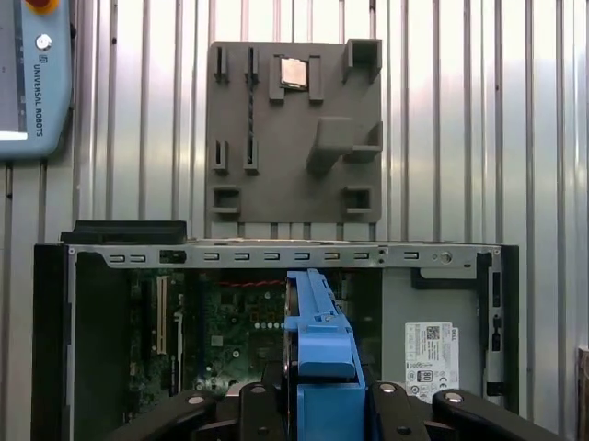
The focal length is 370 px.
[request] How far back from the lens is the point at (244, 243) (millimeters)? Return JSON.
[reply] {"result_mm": 289}
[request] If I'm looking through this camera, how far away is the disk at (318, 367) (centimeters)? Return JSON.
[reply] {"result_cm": 11.8}
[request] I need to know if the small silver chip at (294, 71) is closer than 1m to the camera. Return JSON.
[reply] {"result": true}
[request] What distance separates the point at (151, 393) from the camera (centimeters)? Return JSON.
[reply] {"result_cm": 41.3}
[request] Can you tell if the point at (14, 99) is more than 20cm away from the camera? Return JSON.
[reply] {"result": true}
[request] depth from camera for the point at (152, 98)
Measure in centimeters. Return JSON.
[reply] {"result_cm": 44.2}
